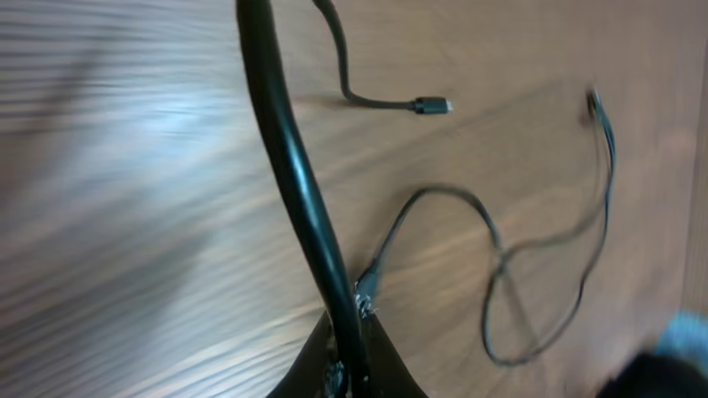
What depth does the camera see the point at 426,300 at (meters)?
~0.29 m.
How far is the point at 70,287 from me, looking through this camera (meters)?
~0.15 m.
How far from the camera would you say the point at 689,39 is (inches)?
~24 in.
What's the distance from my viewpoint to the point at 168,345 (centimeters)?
~18 cm.
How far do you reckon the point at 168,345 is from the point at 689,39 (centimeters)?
~88 cm.
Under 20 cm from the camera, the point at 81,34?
Yes.
